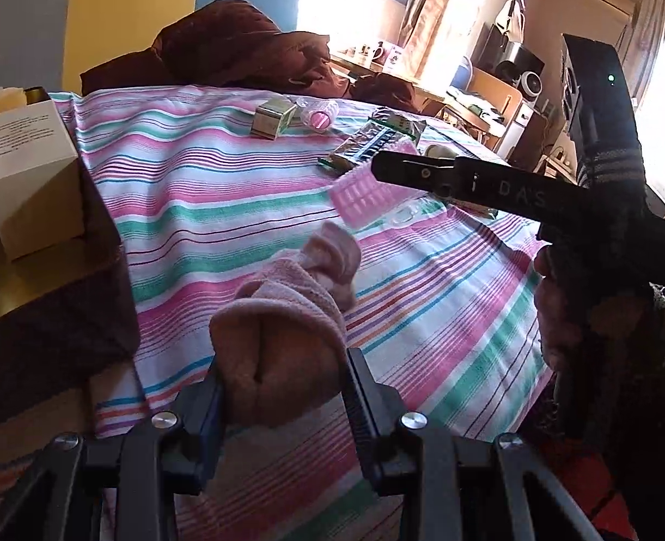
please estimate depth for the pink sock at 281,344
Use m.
0.102 m
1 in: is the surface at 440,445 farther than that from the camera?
yep
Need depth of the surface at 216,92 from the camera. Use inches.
15.9 in
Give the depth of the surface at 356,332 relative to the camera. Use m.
0.176 m
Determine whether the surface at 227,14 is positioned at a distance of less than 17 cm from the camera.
nope
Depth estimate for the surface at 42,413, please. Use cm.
8.6 cm
